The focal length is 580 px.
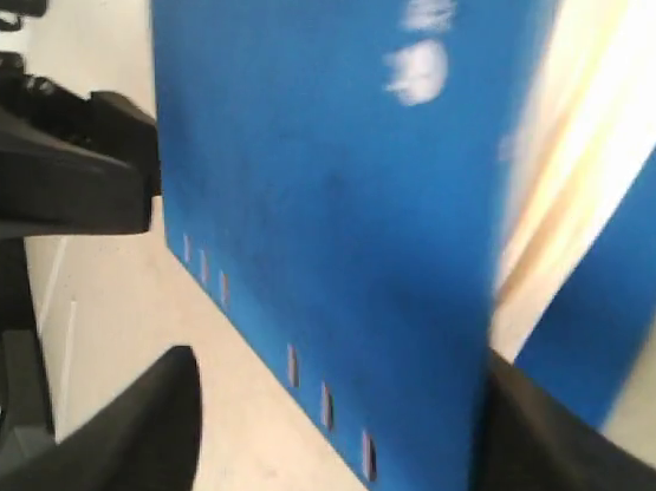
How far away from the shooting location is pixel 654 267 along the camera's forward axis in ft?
0.383

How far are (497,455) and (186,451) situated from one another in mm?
54

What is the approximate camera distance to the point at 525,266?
14.0cm

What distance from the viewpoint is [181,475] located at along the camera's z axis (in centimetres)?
10.4

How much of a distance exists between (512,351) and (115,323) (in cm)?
30.4

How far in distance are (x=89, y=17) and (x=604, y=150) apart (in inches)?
21.05

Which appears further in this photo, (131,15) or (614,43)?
(131,15)

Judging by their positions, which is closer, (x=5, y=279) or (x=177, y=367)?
(x=177, y=367)

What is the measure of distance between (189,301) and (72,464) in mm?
222

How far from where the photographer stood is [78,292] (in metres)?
0.462

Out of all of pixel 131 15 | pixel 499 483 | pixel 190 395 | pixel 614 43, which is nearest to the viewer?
pixel 499 483

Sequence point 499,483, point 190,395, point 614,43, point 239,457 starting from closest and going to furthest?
point 499,483, point 190,395, point 614,43, point 239,457

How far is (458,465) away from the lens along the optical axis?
10.3cm

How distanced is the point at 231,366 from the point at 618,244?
173 mm

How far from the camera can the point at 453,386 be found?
10.5 cm

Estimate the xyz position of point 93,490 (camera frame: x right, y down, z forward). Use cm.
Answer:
(-2.7, 2.8, 6.8)

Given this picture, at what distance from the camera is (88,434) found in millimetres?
82

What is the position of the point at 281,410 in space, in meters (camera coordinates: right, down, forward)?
(-0.017, 0.061, 0.217)

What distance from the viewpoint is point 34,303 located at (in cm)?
58.1

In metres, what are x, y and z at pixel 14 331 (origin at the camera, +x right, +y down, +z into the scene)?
(-0.285, 0.078, 0.535)

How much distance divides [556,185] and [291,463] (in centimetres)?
13.4

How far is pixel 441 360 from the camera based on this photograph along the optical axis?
0.326 ft

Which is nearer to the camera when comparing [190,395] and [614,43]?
[190,395]
